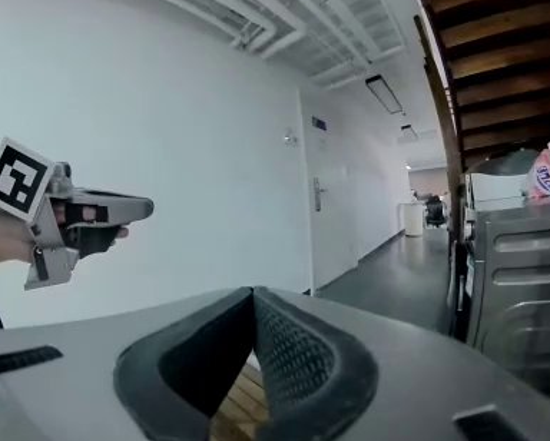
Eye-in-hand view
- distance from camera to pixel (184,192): 116.8 centimetres.
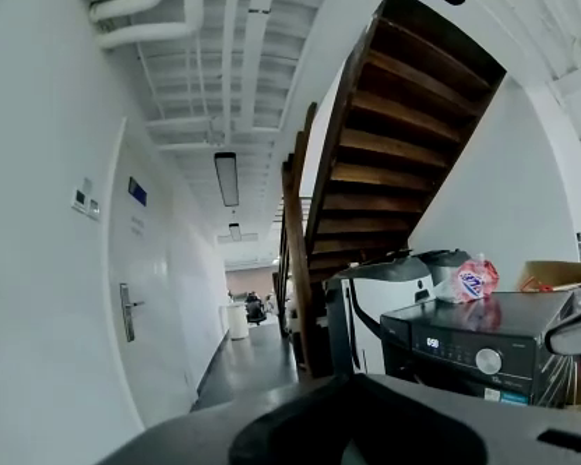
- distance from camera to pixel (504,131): 111.7 centimetres.
